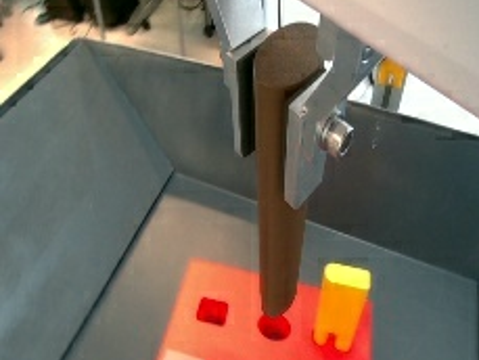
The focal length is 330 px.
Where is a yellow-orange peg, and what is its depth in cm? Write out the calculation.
Location: (344, 289)
Endpoints: (321, 303), (360, 312)
Apparent size = sqrt((360 - 321)^2 + (312 - 303)^2) = 40 px
True size ≈ 3.6 cm
Distance from the camera = focal length * true size / apparent size = 330 * 3.6 / 40 = 29.7 cm
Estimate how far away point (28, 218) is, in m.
0.420
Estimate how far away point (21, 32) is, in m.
2.316
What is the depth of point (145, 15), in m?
2.255
